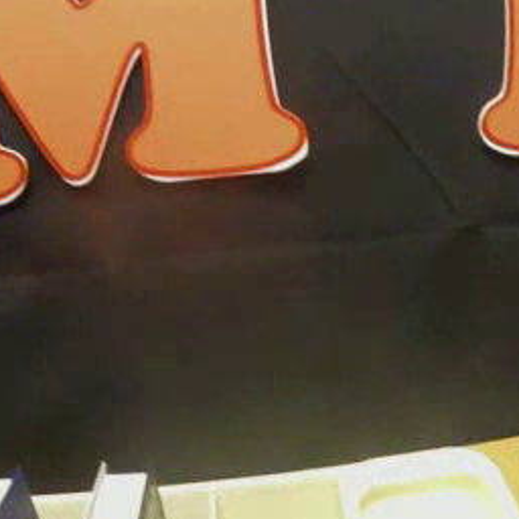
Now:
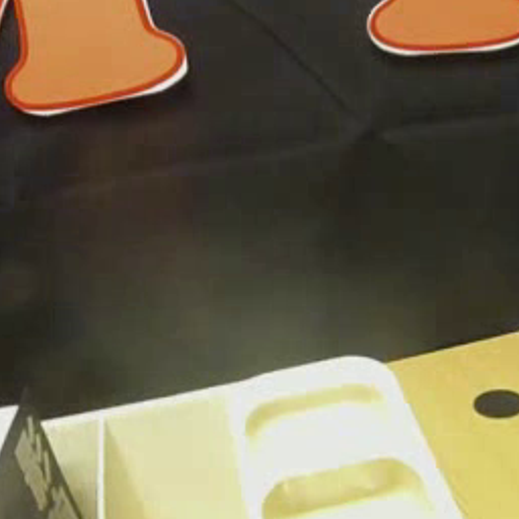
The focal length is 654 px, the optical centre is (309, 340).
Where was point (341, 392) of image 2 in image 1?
[449, 480]
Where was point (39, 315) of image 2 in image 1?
[132, 378]
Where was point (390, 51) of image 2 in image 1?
[497, 150]
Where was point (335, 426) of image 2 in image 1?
[443, 512]
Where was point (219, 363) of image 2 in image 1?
[298, 436]
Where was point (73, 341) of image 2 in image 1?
[166, 407]
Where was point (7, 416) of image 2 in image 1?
[134, 484]
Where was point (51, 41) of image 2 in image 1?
[176, 107]
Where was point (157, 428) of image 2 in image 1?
[267, 502]
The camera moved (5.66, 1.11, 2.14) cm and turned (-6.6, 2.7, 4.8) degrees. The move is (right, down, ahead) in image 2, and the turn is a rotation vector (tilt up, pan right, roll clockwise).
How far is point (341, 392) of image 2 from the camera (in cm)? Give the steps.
Same point in image 1: (449, 480)
Lens distortion: too large to triangulate
Depth by eye ≈ 40.6 cm
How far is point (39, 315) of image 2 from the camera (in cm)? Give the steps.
Same point in image 1: (132, 378)
Lens distortion: too large to triangulate
Depth by eye ≈ 60.7 cm
